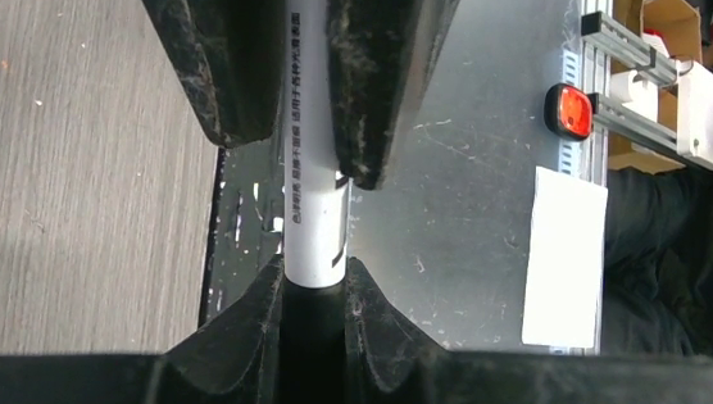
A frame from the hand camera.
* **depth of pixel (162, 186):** 15.4 inches.
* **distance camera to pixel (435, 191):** 22.6 inches.
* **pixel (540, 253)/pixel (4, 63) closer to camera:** Pixel (4, 63).
